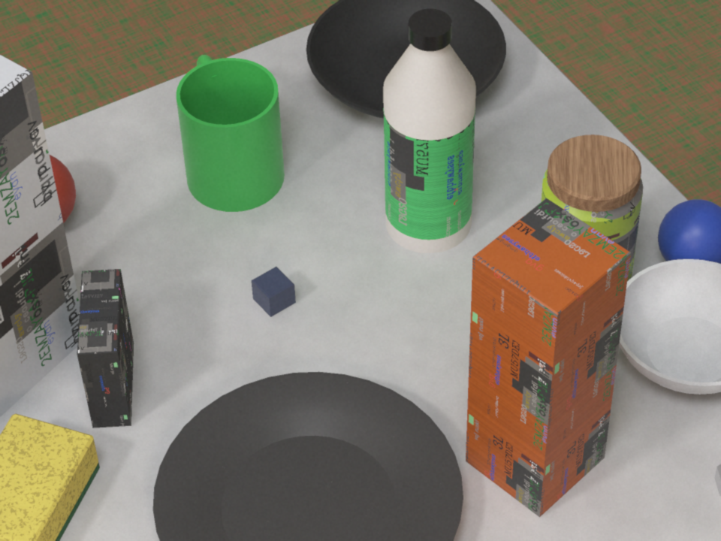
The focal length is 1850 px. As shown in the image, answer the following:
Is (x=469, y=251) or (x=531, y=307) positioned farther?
(x=469, y=251)

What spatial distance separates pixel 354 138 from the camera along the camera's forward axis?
148.7 cm

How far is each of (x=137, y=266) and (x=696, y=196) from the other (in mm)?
1426

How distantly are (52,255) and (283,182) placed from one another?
247mm

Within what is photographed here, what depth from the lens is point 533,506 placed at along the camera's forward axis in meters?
1.237

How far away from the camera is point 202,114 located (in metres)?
1.446

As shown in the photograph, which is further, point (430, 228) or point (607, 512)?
point (430, 228)

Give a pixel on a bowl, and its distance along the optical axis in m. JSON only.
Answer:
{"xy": [379, 39], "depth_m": 1.557}

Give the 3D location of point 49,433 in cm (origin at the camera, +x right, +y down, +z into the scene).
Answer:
(-20.9, 11.0, 125.0)

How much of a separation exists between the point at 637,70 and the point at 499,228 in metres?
1.490

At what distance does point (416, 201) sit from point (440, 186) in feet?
0.078

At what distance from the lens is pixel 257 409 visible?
1.289 m

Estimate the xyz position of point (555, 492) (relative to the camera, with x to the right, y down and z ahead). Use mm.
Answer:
(130, 148, 1236)

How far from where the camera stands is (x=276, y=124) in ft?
4.598

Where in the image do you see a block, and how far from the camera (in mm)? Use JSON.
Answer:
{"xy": [273, 291], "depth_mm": 1349}

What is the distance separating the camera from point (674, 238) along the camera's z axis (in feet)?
4.420

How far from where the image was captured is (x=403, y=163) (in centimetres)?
133.9

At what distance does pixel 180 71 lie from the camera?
9.408 ft
